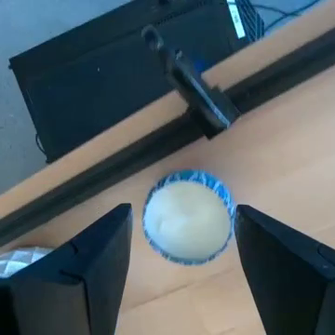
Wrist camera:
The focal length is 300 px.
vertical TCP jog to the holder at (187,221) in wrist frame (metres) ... 0.05 down
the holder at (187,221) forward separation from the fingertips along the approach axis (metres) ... 0.08
